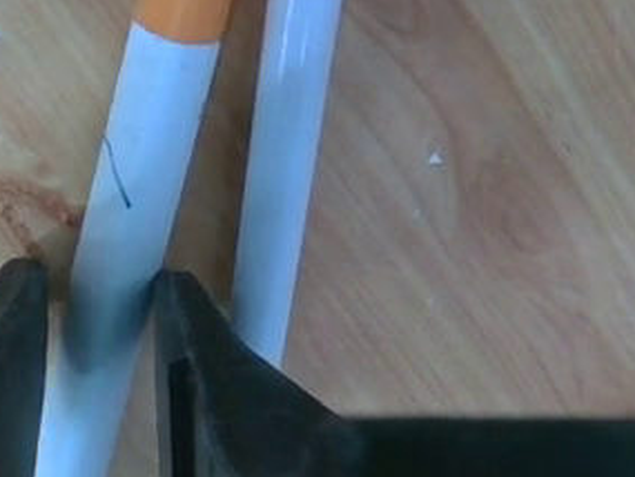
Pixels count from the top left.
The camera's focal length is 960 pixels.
(1) The surface at (326, 52) or the surface at (411, 377), farther from camera?
A) the surface at (411, 377)
B) the surface at (326, 52)
Solution: A
(2) What is the distance between the camera and the surface at (411, 281)?
A) 15.9 cm
B) 34.6 cm
Solution: A
(3) For this image, determine the depth of the surface at (411, 203).
A) 15.3 cm
B) 10.8 cm
Solution: A
(4) How far is the surface at (604, 170) from me, looking through this camera?
A) 10.7 cm
B) 7.4 cm
C) 15.7 cm
Solution: C
(5) how far between the surface at (604, 170) and the surface at (326, 52)
A) 5.1 cm
B) 3.0 cm
Solution: A
